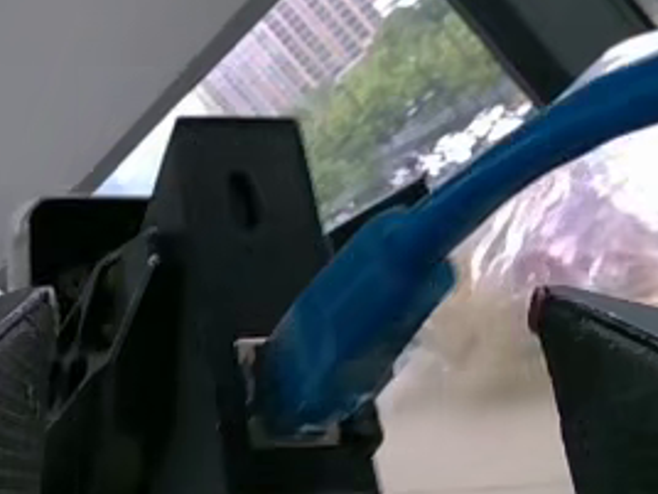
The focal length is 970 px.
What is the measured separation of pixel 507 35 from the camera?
104.8 cm

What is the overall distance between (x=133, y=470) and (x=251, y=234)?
0.139 ft

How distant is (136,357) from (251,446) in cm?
3.1

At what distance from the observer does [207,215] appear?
0.12 metres

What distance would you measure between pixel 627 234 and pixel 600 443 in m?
0.42

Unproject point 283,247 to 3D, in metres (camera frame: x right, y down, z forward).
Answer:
(-0.006, 0.000, 0.128)

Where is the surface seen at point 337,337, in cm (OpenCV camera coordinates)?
(0.1, 0.8, 9.0)

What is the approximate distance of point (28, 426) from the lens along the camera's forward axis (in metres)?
0.10

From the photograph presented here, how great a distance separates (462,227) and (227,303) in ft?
0.15

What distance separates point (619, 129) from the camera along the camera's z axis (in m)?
0.07

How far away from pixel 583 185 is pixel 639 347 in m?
0.46

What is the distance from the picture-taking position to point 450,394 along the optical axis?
60.0 cm

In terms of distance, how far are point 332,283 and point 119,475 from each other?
6.8 centimetres

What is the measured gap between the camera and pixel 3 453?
0.08 m

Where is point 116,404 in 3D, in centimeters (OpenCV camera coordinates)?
(-3.0, 2.2, 13.4)

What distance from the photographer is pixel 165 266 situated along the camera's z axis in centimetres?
12.6

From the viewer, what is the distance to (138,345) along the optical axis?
5.10 inches

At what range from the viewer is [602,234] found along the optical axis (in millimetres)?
502
